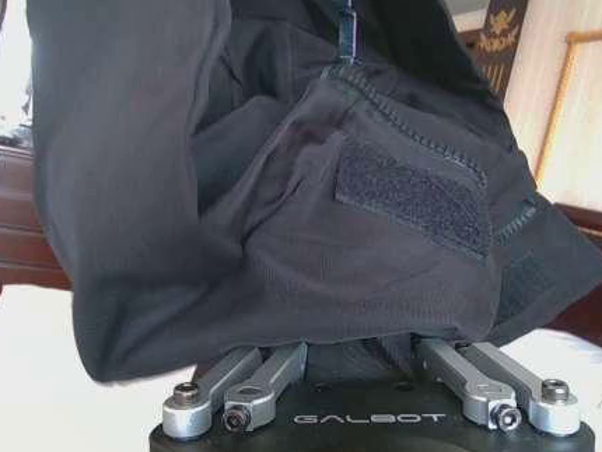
- How far from the point at (507,4) is the point at (53,354) in feet? Tell me briefly.
- 9.4 feet or so.
- If I'm looking through this camera, how far away is the point at (56,322) in feet? Tell me briefly.
- It's 4.3 feet away.
- closest to cam between the point at (14,335) and the point at (548,153)? Tell me briefly.
- Pretty sure it's the point at (14,335).
- Estimate the camera's range to the point at (507,4). (Unit: feet) Tell me briefly.
- 9.7 feet or so.
- How far is the point at (53,354) from me, looking through this camera in feet? Tell me briefly.
- Close to 3.8 feet.
